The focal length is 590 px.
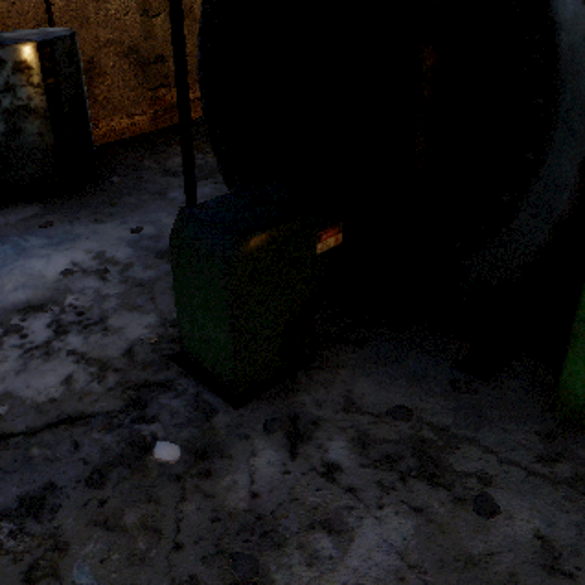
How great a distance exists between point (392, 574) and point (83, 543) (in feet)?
5.66

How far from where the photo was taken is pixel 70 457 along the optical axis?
3.92 meters

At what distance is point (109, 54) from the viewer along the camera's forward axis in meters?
9.88

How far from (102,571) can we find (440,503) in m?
2.01

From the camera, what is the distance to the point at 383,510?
370 centimetres

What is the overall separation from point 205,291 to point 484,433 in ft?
6.97

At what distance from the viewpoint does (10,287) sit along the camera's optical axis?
230 inches

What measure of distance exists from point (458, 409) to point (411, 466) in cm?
70

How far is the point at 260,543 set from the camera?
345 centimetres

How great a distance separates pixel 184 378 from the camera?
15.3ft

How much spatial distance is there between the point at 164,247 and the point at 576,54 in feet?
14.8

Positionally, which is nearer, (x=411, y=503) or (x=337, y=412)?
(x=411, y=503)

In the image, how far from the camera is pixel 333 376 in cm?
476

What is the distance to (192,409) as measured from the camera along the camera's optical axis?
437 centimetres

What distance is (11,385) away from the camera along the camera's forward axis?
14.8 feet

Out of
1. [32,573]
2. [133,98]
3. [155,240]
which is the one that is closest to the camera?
[32,573]

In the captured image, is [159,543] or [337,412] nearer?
[159,543]

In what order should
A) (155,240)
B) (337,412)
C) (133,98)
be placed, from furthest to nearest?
1. (133,98)
2. (155,240)
3. (337,412)

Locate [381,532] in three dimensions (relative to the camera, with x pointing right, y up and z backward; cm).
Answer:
(46, -135, -357)

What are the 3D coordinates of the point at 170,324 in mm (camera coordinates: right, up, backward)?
(-1150, -283, -5281)

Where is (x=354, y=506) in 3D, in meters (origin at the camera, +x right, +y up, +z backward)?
(0.33, -1.27, -3.71)

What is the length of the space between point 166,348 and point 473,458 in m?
2.48
